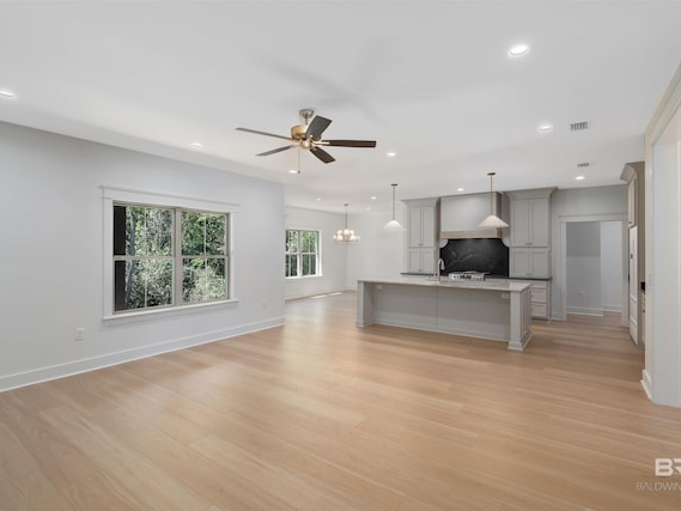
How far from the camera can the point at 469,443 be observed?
2.49 metres

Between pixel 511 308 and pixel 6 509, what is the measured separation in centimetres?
523

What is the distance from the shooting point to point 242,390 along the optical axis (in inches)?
139

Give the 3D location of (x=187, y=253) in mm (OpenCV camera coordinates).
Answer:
(-2339, -36, 5388)

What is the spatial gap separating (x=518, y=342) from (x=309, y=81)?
4315 mm

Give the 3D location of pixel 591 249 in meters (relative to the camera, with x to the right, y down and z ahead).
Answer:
(5.57, -0.13, 7.48)

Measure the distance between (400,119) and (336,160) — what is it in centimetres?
165

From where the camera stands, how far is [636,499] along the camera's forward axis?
1.89m

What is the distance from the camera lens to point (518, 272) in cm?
721

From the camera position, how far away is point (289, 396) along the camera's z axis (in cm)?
336

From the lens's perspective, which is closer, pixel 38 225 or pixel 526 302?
pixel 38 225

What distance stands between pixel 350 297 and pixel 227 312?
518 cm

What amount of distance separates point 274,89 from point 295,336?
12.9ft

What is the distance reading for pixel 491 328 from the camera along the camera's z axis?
5.36 meters

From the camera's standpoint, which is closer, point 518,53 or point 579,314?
point 518,53

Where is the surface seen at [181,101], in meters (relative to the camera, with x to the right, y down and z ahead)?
(-1.39, -1.35, 3.08)

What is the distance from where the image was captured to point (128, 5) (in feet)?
6.25

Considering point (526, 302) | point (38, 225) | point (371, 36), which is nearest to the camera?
point (371, 36)

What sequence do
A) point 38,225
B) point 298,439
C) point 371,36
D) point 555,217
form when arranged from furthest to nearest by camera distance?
point 555,217 > point 38,225 > point 298,439 > point 371,36

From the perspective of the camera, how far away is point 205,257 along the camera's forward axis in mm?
5564

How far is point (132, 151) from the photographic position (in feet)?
15.0

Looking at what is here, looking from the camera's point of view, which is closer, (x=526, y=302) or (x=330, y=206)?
(x=526, y=302)

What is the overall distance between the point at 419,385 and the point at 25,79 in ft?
14.1
